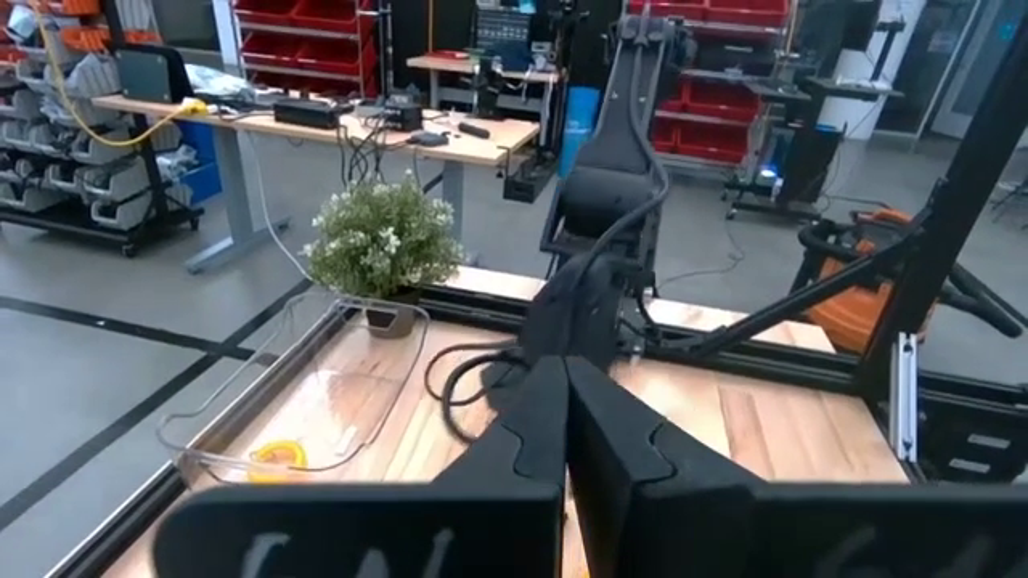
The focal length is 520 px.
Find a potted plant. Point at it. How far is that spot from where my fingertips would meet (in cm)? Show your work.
Where the fingertips would meet: at (566, 384), depth ≈ 11.0 cm
Potted plant: at (383, 251), depth ≈ 62.1 cm
Forward = object depth - fingertip depth = 62.1 - 11.0 = 51.1 cm
Right of the fingertips ≈ -17.1 cm
Down from the fingertips ≈ -7.0 cm
Distance = sqrt(forward^2 + right^2 + down^2) = sqrt(51.1^2 + (-17.1)^2 + (-7.0)^2) = 54.3 cm
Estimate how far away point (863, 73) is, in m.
3.381
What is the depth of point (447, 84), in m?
4.258
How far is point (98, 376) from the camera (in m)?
1.837
